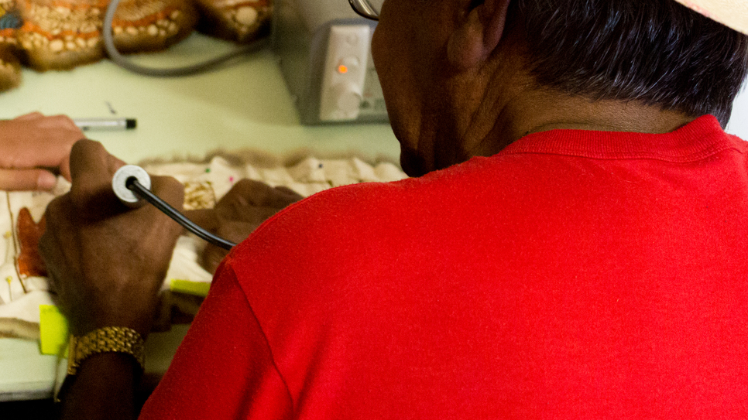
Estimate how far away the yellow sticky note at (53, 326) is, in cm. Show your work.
Opposite edges: (53, 304), (54, 354)
Real span ≈ 5.0 cm
Span in pixels = √((54 - 53)² + (354 - 304)²) = 50 px
Focal length ≈ 920 px
Depth = focal length · real span / span in pixels = 920 · 5.0 / 50 = 92.0 cm
